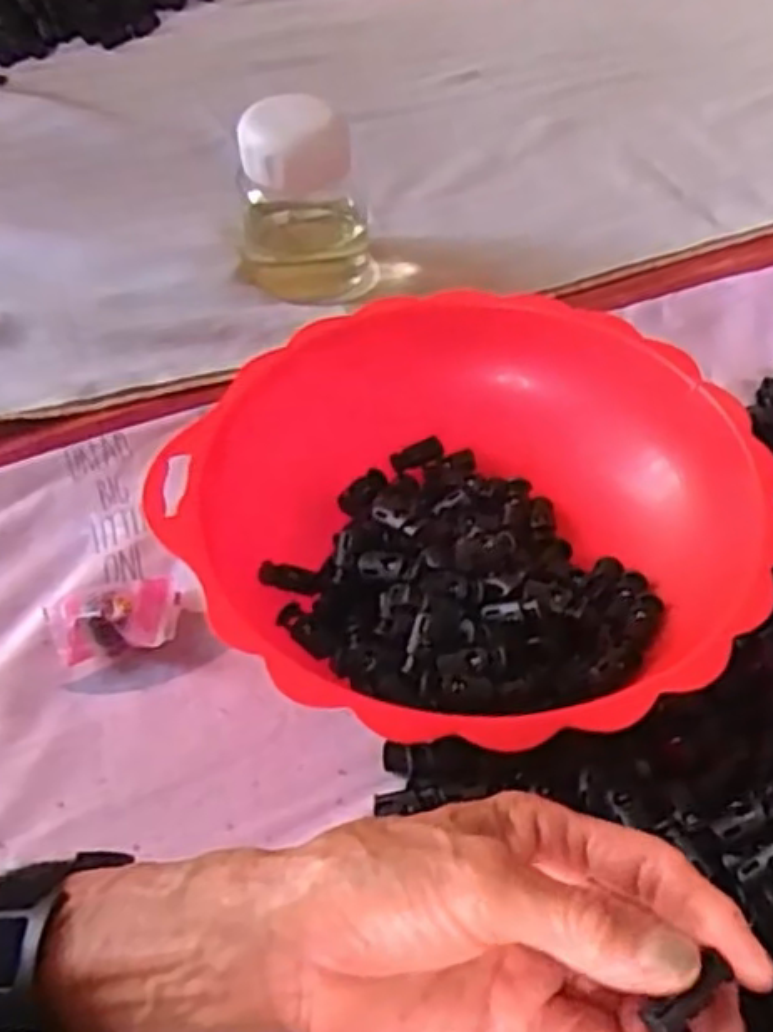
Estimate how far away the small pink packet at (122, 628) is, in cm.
42.2
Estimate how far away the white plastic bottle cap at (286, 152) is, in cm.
54.0
